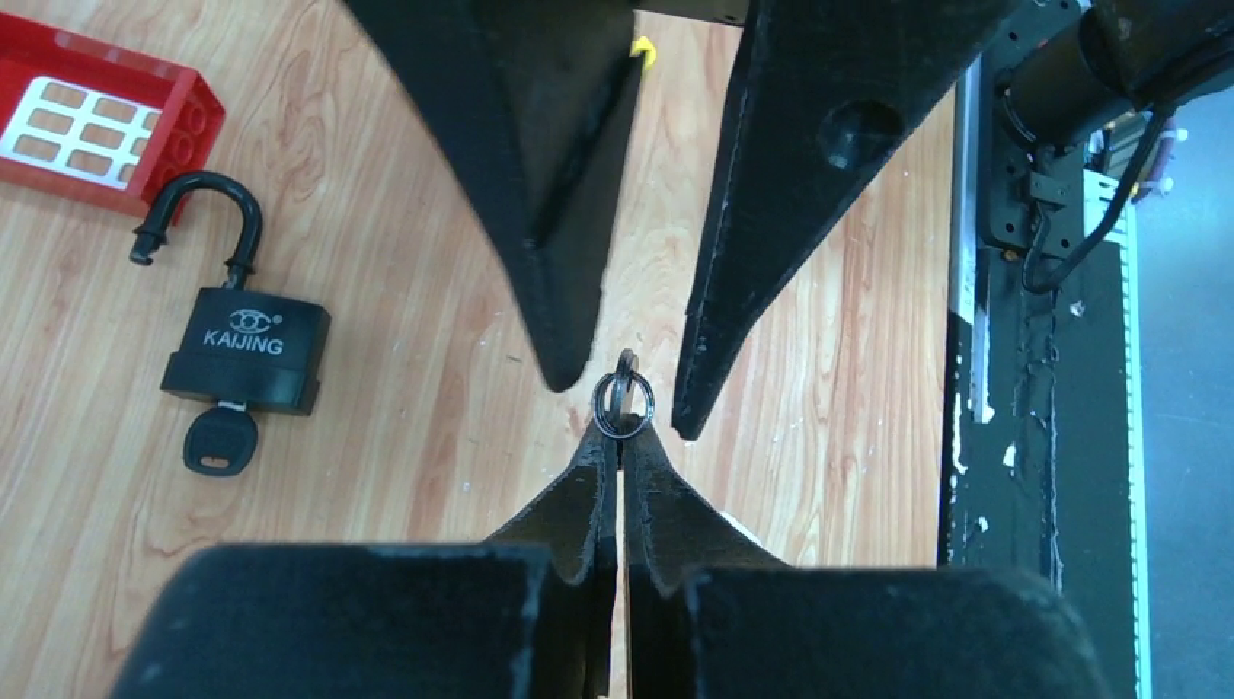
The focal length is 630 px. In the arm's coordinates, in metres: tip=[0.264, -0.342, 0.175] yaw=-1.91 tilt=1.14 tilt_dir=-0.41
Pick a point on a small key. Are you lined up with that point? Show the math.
Small key: at (220, 440)
Going straight down, the gripper lands at: (570, 471)
Gap right in the picture ≈ -0.148 m
Gap up in the picture ≈ 0.008 m
Picture right, in the arm's axes = (cos(yaw), sin(yaw)) = (cos(-1.91), sin(-1.91)) = (-0.333, -0.943)
Picture up, in the arm's axes = (-sin(yaw), cos(yaw)) = (0.943, -0.333)
Move = gap right × picture right + gap up × picture up = -0.148 × (-0.333, -0.943) + 0.008 × (0.943, -0.333) = (0.057, 0.137) m
Goal = tip + move = (0.264, -0.342) + (0.057, 0.137) = (0.321, -0.205) m
Distance to move = √(0.057² + 0.137²) = 0.148 m
Lined up (within 0.02 m)? 0.148 ≥ 0.02, so no
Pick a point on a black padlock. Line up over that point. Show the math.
Black padlock: at (246, 360)
Going straight down, the gripper lands at: (570, 471)
Gap right in the picture ≈ -0.138 m
Gap up in the picture ≈ 0.040 m
Picture right, in the arm's axes = (cos(yaw), sin(yaw)) = (cos(-1.91), sin(-1.91)) = (-0.333, -0.943)
Picture up, in the arm's axes = (-sin(yaw), cos(yaw)) = (0.943, -0.333)
Move = gap right × picture right + gap up × picture up = -0.138 × (-0.333, -0.943) + 0.040 × (0.943, -0.333) = (0.084, 0.117) m
Goal = tip + move = (0.264, -0.342) + (0.084, 0.117) = (0.348, -0.225) m
Distance to move = √(0.084² + 0.117²) = 0.144 m
Lined up to begin with (within 0.02 m)? 0.144 ≥ 0.02, so no
